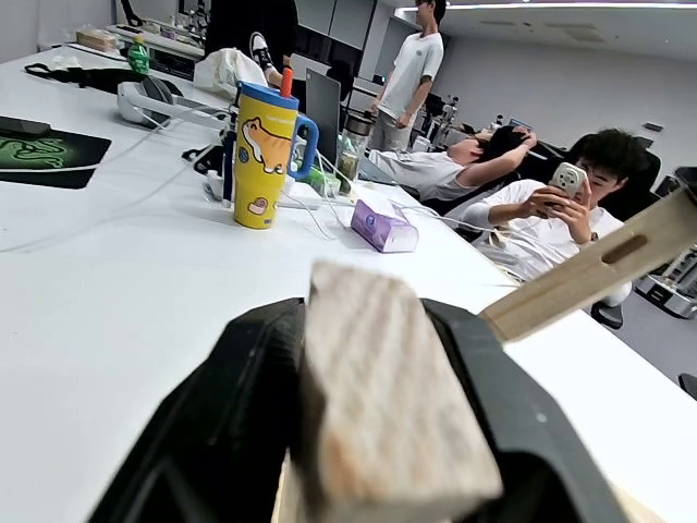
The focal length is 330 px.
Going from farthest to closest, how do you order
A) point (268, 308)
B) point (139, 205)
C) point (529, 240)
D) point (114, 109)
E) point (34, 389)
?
point (529, 240) > point (114, 109) > point (139, 205) > point (34, 389) > point (268, 308)

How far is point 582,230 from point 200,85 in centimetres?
160.3

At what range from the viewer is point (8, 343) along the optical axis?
26.8 centimetres

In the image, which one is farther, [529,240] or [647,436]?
[529,240]

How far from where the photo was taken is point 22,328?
0.28 meters

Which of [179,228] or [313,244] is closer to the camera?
[179,228]

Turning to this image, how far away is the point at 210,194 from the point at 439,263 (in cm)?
47.4

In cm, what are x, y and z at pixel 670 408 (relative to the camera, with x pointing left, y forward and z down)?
(-46.8, 48.4, 18.3)

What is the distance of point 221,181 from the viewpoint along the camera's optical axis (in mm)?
626

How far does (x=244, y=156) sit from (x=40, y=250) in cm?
27.9

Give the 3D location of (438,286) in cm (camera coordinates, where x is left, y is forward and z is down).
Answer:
(-15.0, 59.9, 0.2)

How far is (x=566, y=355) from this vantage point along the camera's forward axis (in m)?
0.53

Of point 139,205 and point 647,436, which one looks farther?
point 139,205

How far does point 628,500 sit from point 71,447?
468mm

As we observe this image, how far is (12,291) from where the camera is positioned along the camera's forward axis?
1.024 feet

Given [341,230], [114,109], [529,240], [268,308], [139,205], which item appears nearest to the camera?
[268,308]

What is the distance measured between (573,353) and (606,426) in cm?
14.8

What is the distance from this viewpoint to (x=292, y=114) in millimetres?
497

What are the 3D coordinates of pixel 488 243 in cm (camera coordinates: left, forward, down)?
(-50.2, 124.9, -15.8)

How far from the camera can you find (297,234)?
1.979 feet

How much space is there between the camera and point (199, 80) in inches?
57.16

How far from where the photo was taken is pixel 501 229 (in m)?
1.22

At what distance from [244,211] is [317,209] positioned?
209 millimetres
